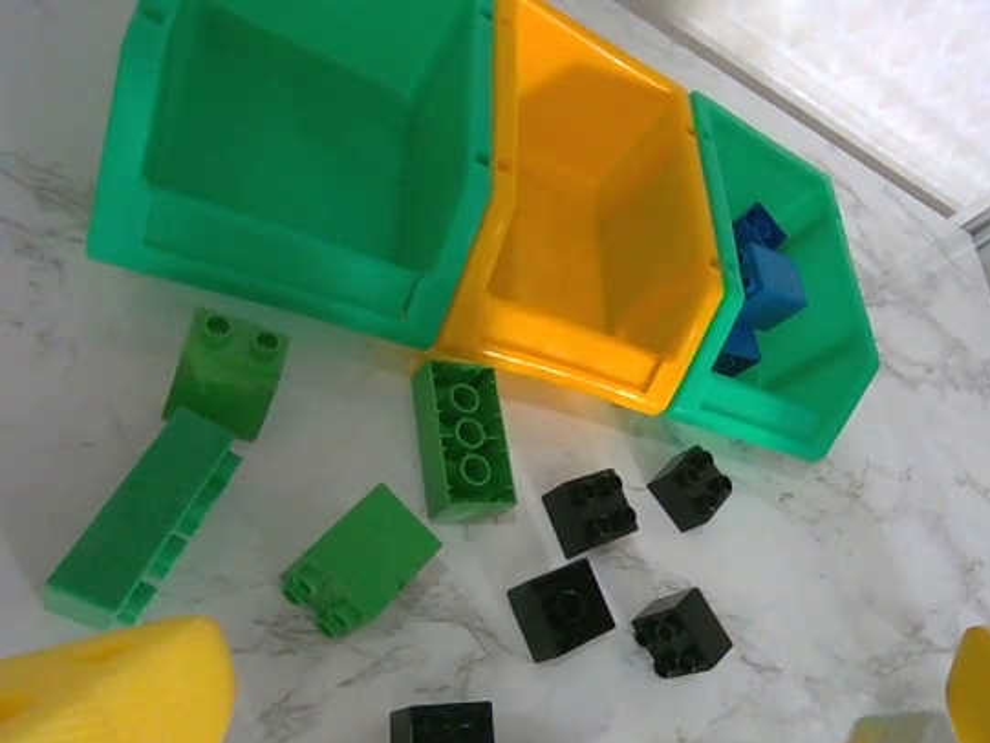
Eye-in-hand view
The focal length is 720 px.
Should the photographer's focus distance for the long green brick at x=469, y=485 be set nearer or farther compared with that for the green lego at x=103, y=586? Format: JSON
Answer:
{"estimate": "farther"}
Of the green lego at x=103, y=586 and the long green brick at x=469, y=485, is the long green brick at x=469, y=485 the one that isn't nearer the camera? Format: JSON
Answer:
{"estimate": "yes"}
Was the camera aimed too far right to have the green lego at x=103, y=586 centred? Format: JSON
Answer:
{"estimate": "yes"}
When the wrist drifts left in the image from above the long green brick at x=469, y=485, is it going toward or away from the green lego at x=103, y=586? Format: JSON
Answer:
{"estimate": "toward"}
